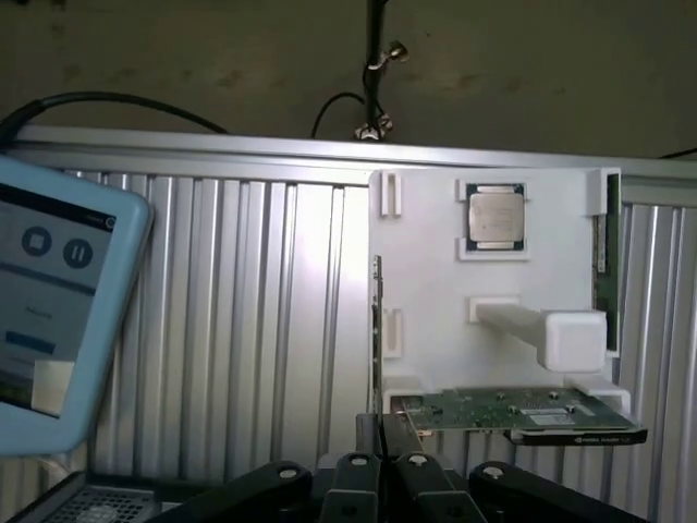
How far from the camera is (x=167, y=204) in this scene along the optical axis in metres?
0.363

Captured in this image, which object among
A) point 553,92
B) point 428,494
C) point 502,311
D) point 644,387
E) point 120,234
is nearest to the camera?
point 428,494

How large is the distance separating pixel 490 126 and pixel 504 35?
0.270m

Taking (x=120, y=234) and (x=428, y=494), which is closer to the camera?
(x=428, y=494)

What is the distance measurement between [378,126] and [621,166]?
1.723ft

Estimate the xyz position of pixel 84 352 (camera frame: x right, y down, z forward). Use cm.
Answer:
(-20.6, 6.7, 33.3)

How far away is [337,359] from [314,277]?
0.233 feet

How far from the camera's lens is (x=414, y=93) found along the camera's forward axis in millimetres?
1209

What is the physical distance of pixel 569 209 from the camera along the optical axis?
34.6 centimetres

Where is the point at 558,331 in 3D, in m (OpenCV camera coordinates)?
(0.102, 0.032, 0.206)

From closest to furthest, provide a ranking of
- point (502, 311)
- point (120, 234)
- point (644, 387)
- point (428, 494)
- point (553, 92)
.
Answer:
point (428, 494)
point (502, 311)
point (120, 234)
point (644, 387)
point (553, 92)

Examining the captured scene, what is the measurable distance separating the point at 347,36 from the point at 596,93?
0.721m

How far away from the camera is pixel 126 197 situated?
330mm

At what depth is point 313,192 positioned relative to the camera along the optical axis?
36.0cm

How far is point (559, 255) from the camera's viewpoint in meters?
0.346

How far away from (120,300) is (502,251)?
0.994 feet

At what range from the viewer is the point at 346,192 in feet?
1.178

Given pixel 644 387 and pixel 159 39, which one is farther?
pixel 159 39

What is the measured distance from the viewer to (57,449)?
12.94 inches

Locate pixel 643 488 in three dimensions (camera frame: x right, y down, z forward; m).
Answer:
(0.247, 0.186, 0.355)

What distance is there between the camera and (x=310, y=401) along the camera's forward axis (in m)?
0.361

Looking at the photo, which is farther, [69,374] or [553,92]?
[553,92]

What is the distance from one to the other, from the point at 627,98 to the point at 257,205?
50.01 inches
